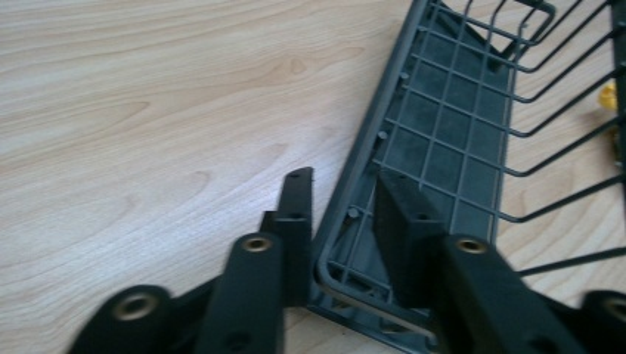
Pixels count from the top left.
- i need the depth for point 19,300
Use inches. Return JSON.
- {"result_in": 5.9}
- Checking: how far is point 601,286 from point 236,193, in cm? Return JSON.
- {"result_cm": 22.6}
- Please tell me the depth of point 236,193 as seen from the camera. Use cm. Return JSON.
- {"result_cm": 18.7}
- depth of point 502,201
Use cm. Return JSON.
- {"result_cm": 20.9}
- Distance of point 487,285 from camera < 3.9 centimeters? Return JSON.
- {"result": false}
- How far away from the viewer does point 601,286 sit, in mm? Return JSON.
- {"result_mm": 193}
